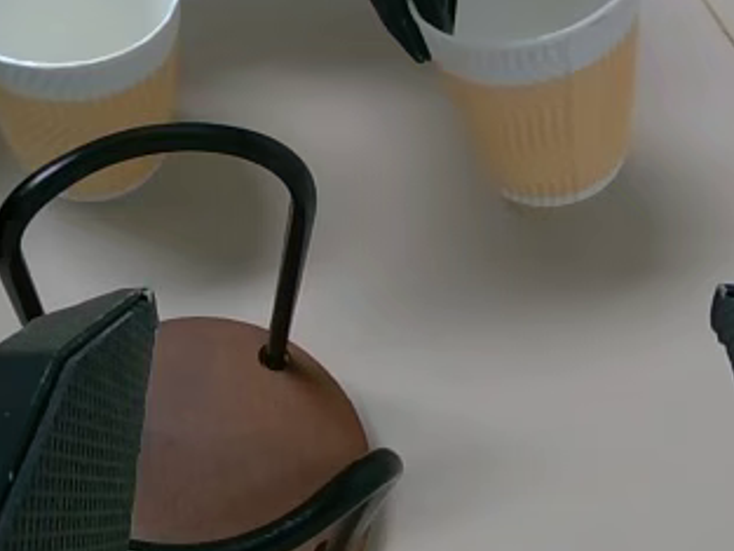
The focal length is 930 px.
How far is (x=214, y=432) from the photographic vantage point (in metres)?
0.289

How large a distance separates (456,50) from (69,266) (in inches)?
5.73

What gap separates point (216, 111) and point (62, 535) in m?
0.286

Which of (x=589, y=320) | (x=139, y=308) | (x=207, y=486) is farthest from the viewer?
(x=589, y=320)

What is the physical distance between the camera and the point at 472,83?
0.289 m

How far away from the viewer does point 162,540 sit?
0.271m

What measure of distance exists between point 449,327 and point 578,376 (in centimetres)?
4.7

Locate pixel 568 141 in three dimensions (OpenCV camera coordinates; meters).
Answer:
(0.066, -0.044, 0.306)

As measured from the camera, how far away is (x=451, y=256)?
0.334 metres

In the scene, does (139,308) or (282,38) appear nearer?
(139,308)

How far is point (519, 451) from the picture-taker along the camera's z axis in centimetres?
30.7

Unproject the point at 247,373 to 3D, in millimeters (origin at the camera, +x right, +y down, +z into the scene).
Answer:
(-38, 31, 299)

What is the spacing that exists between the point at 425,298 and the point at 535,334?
0.131 feet

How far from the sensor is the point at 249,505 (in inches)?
11.06

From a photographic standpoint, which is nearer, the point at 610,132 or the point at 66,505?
the point at 66,505

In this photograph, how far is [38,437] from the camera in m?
0.069

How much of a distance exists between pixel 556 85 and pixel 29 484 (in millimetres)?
243

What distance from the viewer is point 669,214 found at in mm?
357

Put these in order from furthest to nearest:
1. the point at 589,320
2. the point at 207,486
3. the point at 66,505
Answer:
the point at 589,320 > the point at 207,486 > the point at 66,505

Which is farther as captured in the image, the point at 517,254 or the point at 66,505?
the point at 517,254

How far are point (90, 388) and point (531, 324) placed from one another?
26.0 cm

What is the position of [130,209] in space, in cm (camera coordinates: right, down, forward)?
(-8.3, -2.3, 32.2)

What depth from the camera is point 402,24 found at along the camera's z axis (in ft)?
0.957
